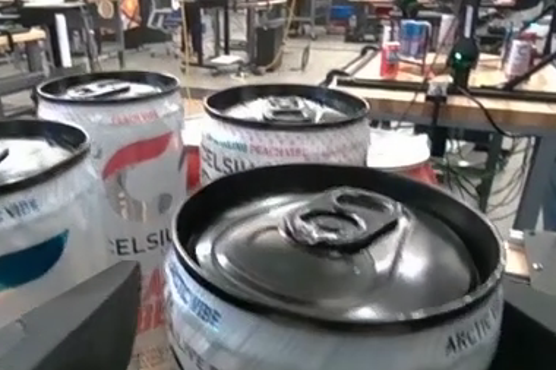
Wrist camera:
How far is the silver can from the end effector fingertips? Round it.
4 cm
